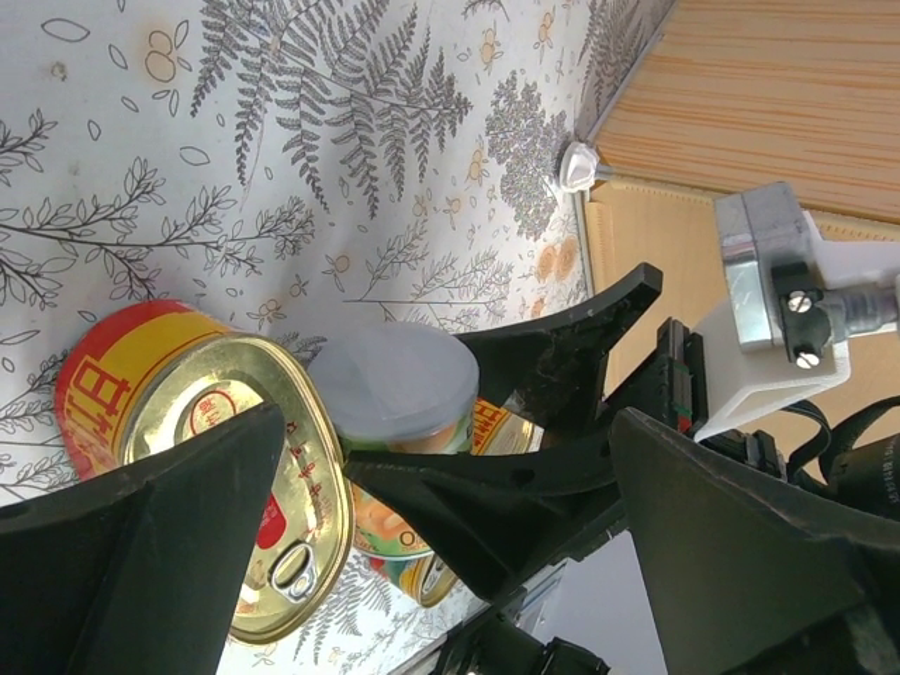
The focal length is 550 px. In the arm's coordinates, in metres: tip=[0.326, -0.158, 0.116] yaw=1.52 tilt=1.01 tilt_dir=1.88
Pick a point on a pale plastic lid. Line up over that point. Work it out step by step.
Pale plastic lid: at (398, 380)
Spot straight below the gripper: (283, 343)
Offset right in the picture ≈ 0.047 m
Offset up in the picture ≈ -0.041 m
Picture right, in the arm's axes = (cos(yaw), sin(yaw)) = (cos(1.52), sin(1.52)) = (0.051, 0.999)
Picture up, in the arm's axes = (-sin(yaw), cos(yaw)) = (-0.999, 0.051)
Move = offset right * picture right + offset up * picture up = 0.047 * (0.051, 0.999) + (-0.041) * (-0.999, 0.051) = (0.043, 0.045) m
New position = tip + move = (0.326, -0.158) + (0.043, 0.045) = (0.369, -0.113) m
Length of the move = sqrt(0.043^2 + 0.045^2) = 0.062 m
Already lined up (within 0.02 m)? 0.062 >= 0.02, so no
